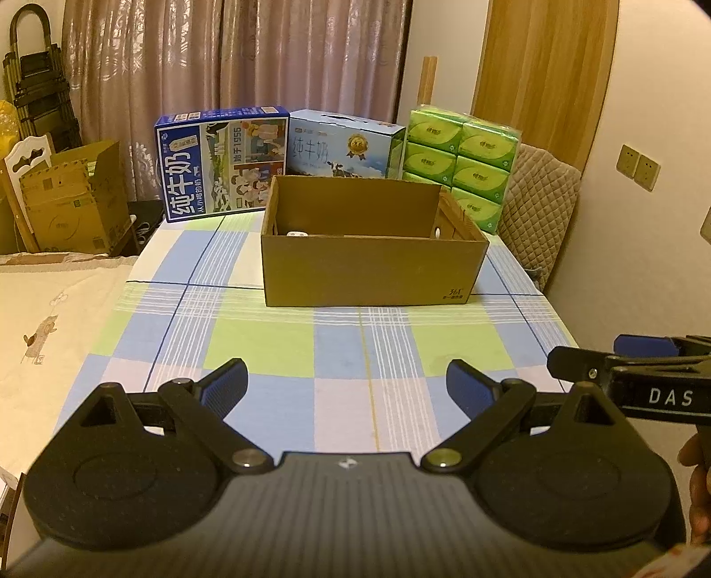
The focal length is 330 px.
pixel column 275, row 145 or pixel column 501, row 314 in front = Pixel column 501, row 314
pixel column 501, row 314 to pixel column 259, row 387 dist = 416 mm
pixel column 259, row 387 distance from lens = 384 mm
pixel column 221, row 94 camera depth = 1314 mm
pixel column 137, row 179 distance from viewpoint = 1564 mm
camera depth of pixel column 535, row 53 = 657 mm
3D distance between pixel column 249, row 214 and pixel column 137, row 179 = 1370 mm
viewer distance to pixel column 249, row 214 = 719 mm
